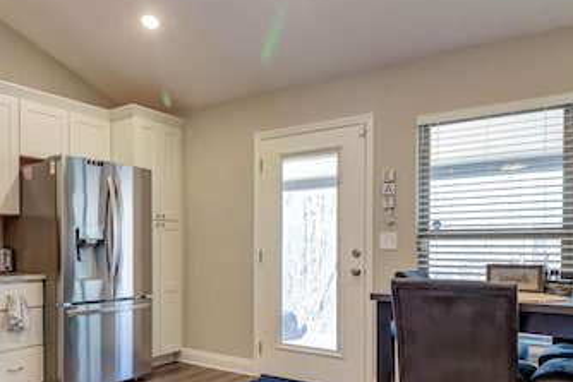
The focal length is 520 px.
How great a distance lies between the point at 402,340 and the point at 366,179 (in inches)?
76.9

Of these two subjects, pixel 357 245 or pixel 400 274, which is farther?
pixel 357 245

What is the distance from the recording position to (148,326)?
4101 mm

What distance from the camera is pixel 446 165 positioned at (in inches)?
148

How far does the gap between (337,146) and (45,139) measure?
225 centimetres

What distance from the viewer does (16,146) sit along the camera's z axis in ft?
12.1

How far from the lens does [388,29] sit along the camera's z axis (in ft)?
12.1

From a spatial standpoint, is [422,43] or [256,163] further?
[256,163]

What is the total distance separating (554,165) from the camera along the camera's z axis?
3467 millimetres

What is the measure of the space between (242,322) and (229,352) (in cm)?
31

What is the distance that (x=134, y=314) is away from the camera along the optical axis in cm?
398

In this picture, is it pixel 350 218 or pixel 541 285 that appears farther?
pixel 350 218

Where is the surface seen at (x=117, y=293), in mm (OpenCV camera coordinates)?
(-1303, 791, 3842)

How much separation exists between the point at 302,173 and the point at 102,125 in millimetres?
1758

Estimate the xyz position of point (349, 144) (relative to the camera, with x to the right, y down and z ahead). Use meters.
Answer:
(0.44, -0.33, 4.10)

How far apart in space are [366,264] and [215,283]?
142 centimetres

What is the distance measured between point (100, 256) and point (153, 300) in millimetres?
773

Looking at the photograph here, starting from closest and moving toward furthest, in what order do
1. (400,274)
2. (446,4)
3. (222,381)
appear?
(400,274)
(446,4)
(222,381)

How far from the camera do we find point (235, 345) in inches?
175

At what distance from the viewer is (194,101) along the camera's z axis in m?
4.77

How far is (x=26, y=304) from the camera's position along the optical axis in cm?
336

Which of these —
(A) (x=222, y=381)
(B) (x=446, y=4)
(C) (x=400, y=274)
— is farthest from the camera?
(A) (x=222, y=381)

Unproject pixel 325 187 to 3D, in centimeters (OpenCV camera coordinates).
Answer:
(28, -1, 420)
